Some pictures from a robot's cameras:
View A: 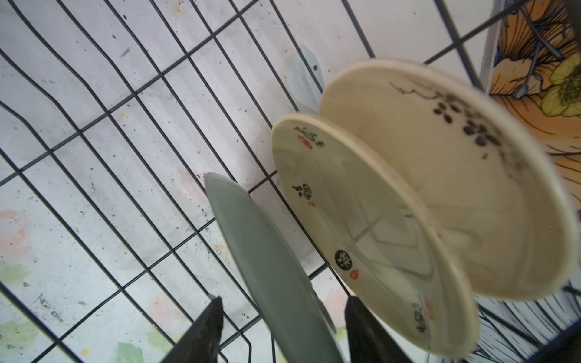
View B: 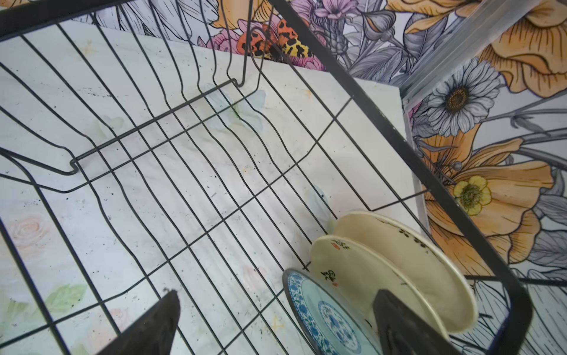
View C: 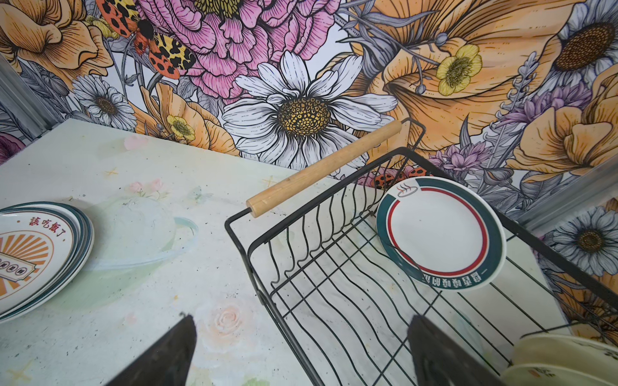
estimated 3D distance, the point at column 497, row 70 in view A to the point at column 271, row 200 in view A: 33.4 cm
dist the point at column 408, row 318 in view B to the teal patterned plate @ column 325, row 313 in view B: 17.2 cm
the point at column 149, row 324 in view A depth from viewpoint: 20.9 cm
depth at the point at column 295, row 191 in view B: 31.3 cm
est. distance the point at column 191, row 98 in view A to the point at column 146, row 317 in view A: 20.9 cm
